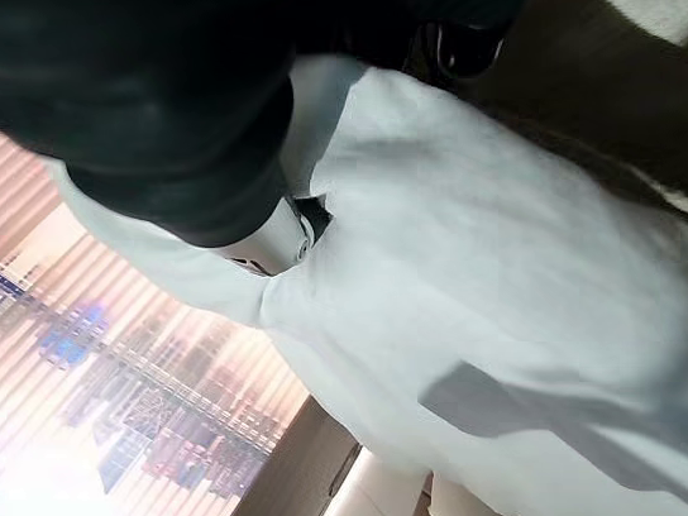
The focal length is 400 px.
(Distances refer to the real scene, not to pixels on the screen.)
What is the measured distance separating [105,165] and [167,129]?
1.5cm

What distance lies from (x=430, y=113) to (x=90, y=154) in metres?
0.07

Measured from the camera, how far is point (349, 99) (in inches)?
3.50

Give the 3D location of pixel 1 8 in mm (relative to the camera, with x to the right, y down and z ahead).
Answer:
(-38, -28, 42)

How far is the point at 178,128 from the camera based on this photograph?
0.201 feet

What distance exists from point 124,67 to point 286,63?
28mm

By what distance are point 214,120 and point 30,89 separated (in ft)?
0.08

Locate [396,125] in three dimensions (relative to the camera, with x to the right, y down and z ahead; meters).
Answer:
(0.011, -0.029, 0.088)

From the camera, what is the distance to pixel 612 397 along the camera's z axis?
10.0 centimetres

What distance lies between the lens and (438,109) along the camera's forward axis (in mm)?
85

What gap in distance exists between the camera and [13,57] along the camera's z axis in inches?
1.87

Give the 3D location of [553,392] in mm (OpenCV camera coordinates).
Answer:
(54, 35, 108)

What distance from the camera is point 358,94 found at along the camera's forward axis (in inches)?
3.49

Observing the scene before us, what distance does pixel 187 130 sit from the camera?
62mm

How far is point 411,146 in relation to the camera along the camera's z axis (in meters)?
0.09

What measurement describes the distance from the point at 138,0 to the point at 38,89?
0.02 metres

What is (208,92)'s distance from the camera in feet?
0.20

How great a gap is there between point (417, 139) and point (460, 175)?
0.01 meters
